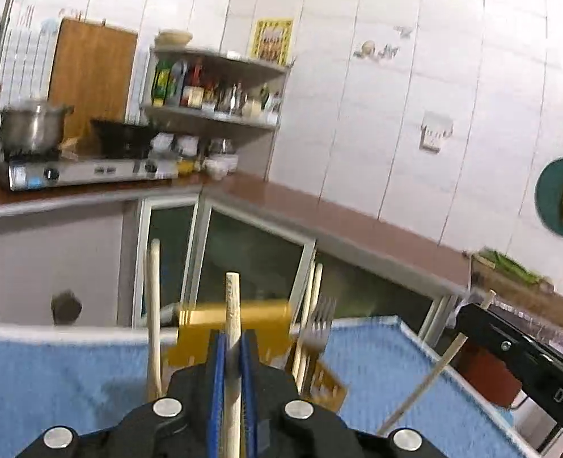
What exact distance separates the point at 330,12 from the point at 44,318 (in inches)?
77.93

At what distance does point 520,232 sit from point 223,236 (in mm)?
1361

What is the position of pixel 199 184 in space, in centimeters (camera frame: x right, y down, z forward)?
(-34.4, -19.1, 145.8)

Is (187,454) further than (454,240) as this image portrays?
No

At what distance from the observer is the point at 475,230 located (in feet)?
4.772

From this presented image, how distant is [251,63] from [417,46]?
84.9 centimetres

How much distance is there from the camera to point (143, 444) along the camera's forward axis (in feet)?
0.195

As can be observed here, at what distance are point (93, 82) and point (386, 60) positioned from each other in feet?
4.623

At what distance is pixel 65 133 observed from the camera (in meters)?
1.324

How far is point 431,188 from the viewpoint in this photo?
1.542 meters

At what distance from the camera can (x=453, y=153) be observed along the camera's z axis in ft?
4.806

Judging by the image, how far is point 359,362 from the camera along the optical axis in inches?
20.93

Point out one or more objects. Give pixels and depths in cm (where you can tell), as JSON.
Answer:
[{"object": "spice shelf", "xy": [221, 87], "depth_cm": 178.6}, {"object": "gas stove", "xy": [73, 169], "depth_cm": 98.0}, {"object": "yellow utensil holder", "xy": [261, 325]}, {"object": "metal fork", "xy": [321, 325], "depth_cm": 31.9}, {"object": "kitchen counter", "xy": [346, 223]}, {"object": "pale wooden chopstick", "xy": [232, 438]}]

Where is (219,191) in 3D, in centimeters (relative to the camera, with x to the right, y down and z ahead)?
(-25.6, -15.7, 143.3)

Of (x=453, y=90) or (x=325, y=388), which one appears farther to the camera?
(x=453, y=90)

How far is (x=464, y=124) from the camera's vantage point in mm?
1416

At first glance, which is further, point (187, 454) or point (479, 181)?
point (479, 181)

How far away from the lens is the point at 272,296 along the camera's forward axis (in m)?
1.375
